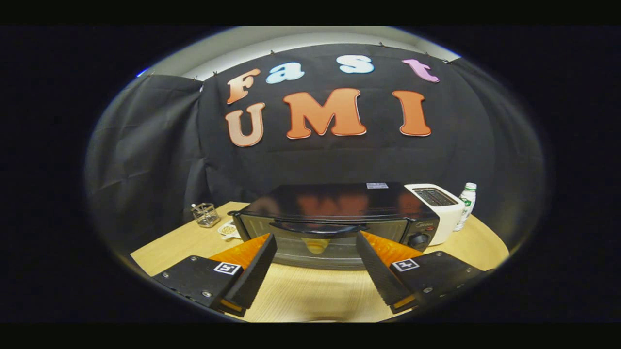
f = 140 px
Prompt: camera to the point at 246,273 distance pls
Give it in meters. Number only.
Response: 0.075

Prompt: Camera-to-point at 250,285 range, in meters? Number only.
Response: 0.072

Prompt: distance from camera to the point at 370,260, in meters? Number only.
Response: 0.093

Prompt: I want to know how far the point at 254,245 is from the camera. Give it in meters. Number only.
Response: 0.121

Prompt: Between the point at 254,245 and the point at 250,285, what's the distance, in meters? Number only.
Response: 0.052

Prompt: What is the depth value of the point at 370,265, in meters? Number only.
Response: 0.090

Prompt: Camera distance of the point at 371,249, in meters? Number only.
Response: 0.097

